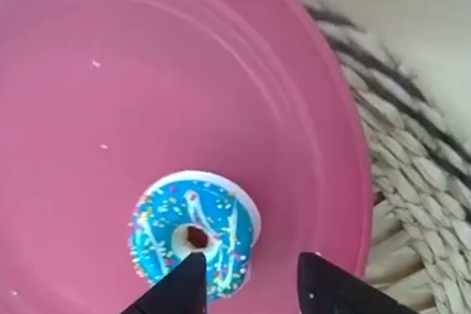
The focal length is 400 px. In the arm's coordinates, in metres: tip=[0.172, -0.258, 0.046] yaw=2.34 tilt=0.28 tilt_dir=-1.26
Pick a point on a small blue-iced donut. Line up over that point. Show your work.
Small blue-iced donut: at (191, 234)
Spot straight below the gripper: (265, 240)
Error right in the picture ≈ -0.027 m
Error up in the picture ≈ 0.001 m
Picture right, in the arm's axes = (cos(yaw), sin(yaw)) = (cos(2.34), sin(2.34)) = (-0.696, 0.718)
Picture up, in the arm's axes = (-sin(yaw), cos(yaw)) = (-0.718, -0.696)
Move = error right × picture right + error up × picture up = -0.027 × (-0.696, 0.718) + 0.001 × (-0.718, -0.696) = (0.018, -0.020) m
Goal = tip + move = (0.172, -0.258) + (0.018, -0.020) = (0.190, -0.278) m
Distance to move = √(0.018² + (-0.020)²) = 0.027 m
Lined up before moving (within 0.02 m)? 0.027 ≥ 0.02, so no
